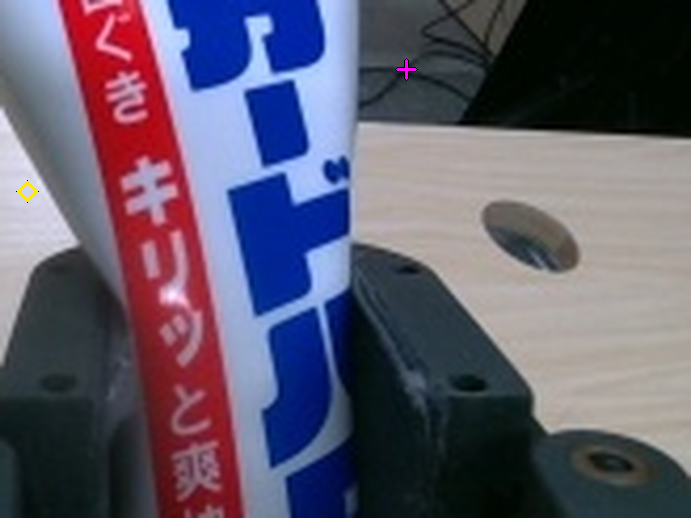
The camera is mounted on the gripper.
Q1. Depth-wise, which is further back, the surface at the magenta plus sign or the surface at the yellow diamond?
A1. surface at the magenta plus sign

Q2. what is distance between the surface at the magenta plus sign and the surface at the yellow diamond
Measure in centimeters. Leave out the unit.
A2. 188.0

